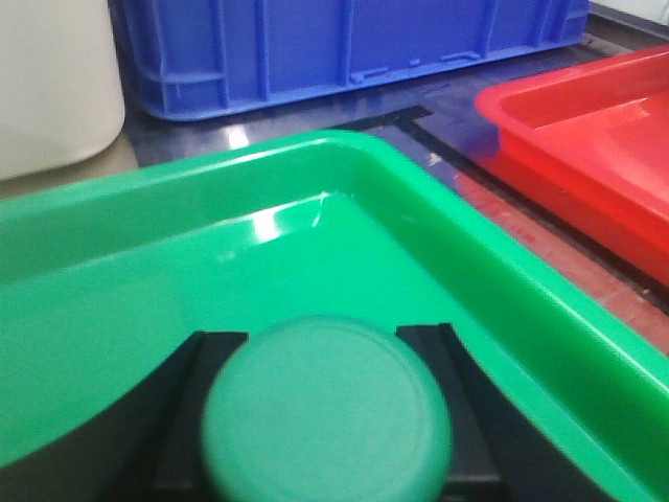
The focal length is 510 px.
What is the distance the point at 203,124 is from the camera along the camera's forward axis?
0.346 m

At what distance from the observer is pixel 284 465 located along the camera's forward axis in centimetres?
6.9

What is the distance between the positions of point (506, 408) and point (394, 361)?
22 millimetres

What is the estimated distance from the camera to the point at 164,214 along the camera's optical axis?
0.810 ft

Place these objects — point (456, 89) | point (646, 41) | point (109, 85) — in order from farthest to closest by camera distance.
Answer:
point (646, 41), point (456, 89), point (109, 85)

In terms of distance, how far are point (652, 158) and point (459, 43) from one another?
173mm

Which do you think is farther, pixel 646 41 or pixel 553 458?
pixel 646 41

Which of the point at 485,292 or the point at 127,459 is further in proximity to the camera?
the point at 485,292

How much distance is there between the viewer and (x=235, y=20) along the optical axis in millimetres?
320

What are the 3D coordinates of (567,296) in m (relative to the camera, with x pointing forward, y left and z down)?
(0.192, -0.091, 0.025)

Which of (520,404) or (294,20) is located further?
(294,20)

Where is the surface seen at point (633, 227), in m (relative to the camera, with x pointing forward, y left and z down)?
(0.253, -0.153, -0.001)

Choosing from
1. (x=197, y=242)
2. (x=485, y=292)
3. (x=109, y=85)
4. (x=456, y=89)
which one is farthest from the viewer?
(x=456, y=89)

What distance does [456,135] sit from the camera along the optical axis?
0.352 metres

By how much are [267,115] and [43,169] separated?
0.145m

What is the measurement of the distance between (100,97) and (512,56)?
354mm

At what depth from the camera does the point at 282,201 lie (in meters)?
0.276

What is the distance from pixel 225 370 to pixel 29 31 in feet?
0.771

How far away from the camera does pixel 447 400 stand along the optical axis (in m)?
0.089

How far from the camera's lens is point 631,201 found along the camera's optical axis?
0.805 ft

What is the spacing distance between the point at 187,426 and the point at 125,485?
0.058 feet

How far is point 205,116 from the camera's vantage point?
33.8cm

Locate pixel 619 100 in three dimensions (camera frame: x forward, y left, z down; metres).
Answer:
(0.390, -0.224, -0.096)
